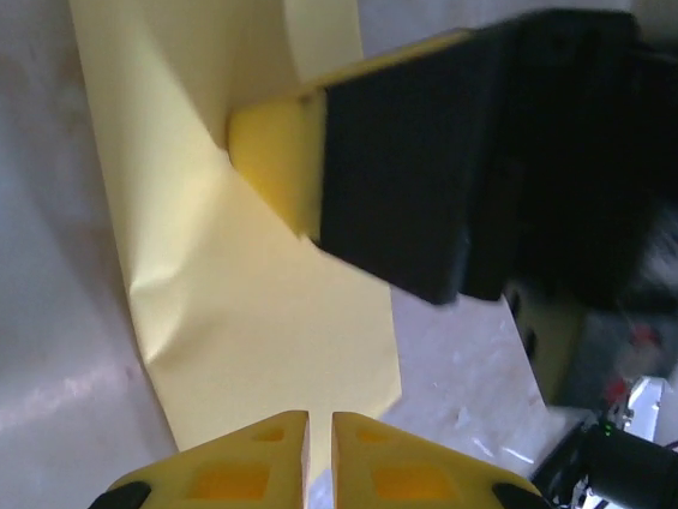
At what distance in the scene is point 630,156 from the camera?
0.088 meters

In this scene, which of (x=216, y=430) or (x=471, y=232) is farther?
(x=216, y=430)

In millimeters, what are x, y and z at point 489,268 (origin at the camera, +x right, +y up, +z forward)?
(34, -3, 108)

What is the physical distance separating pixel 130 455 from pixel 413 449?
0.086 meters

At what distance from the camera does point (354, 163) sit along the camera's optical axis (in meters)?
0.098

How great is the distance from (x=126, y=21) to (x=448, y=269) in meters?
0.090

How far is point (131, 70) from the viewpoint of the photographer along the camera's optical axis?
105 millimetres

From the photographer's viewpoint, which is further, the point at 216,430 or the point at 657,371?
the point at 216,430

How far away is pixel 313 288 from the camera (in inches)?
6.26

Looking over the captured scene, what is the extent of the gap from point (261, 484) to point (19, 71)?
0.090 meters

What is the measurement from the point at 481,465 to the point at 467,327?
0.176 metres

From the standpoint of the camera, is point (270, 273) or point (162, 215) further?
point (270, 273)

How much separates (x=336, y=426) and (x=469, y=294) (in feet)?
0.157

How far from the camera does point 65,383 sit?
107 mm

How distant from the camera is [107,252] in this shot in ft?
0.358

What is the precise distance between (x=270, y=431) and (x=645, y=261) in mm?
67

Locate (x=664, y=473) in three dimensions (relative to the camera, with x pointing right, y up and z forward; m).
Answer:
(0.255, -0.172, 0.375)

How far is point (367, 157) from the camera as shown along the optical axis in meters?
0.097

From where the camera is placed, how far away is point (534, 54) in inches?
3.52

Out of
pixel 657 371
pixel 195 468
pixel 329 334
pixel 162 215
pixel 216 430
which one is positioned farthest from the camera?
pixel 329 334

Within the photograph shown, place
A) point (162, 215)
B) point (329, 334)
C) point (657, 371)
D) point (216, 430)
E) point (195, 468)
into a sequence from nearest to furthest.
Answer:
point (195, 468) < point (657, 371) < point (162, 215) < point (216, 430) < point (329, 334)

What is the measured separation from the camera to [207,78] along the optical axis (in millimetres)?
119

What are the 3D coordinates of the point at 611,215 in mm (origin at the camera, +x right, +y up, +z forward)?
(48, 7, 85)
